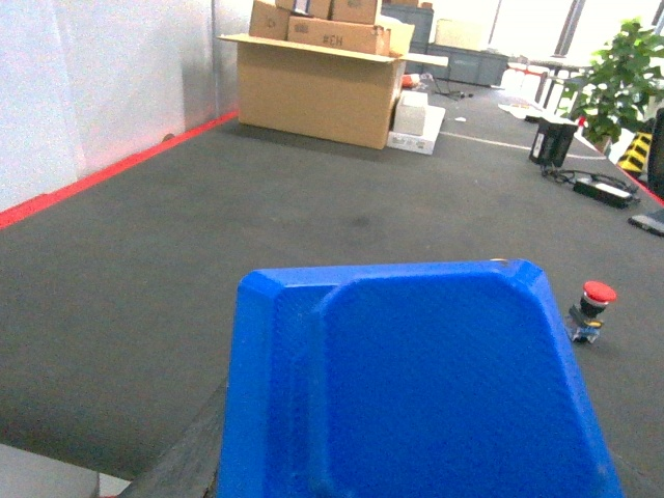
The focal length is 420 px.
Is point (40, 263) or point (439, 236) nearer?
point (40, 263)

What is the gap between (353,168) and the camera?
1.076 metres

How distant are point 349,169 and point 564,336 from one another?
1024 mm

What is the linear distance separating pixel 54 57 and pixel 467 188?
2.953 ft

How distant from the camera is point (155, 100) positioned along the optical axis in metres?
1.025

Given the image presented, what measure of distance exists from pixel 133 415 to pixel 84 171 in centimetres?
64.8

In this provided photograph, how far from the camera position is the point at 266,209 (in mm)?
814

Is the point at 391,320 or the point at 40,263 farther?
the point at 40,263

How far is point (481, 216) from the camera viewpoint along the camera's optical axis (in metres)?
0.915

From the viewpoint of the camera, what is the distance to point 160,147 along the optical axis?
1055 millimetres

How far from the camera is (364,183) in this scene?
99.7 cm

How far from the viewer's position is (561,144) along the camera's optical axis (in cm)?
128.6

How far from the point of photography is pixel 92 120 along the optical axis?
85.0 cm

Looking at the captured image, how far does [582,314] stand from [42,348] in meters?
0.659

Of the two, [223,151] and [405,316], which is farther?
[223,151]

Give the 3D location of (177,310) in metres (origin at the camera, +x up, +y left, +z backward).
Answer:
(-0.066, 0.209, -0.537)

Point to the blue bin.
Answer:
[436,385]

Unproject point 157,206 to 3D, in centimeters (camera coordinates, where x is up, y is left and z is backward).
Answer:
(9.7, 33.9, -77.3)
